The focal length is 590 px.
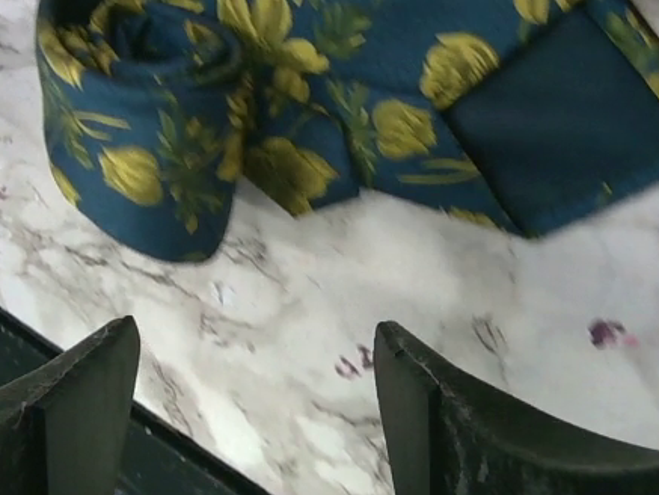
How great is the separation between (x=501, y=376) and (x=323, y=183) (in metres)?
0.084

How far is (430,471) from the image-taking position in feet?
0.307

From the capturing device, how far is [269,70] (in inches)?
7.64

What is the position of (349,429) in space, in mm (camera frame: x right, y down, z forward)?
(7, 72, 233)

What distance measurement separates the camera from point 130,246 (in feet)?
0.559

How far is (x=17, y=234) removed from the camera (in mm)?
307

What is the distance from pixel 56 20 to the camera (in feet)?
0.556

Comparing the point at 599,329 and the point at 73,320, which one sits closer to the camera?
the point at 599,329

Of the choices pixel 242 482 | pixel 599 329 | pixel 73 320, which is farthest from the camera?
pixel 73 320

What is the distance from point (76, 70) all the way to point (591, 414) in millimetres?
178

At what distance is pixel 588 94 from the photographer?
15.3cm

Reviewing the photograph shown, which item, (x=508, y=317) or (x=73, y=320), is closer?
(x=508, y=317)

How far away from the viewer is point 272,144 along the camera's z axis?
0.194 meters

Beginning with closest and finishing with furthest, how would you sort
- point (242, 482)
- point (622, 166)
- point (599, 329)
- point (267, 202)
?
point (622, 166), point (599, 329), point (267, 202), point (242, 482)

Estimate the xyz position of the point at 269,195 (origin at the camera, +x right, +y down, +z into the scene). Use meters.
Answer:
(-0.021, -0.018, 0.203)

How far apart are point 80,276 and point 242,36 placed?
160 mm

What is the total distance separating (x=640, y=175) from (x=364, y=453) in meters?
0.142

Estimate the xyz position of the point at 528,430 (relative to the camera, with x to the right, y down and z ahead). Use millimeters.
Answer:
(26, 24, 80)

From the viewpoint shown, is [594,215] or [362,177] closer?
[594,215]

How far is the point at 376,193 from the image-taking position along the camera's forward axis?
19.7 cm

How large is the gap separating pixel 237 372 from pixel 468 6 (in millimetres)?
169

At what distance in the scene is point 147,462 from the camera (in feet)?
1.021

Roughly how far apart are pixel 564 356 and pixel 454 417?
110 millimetres
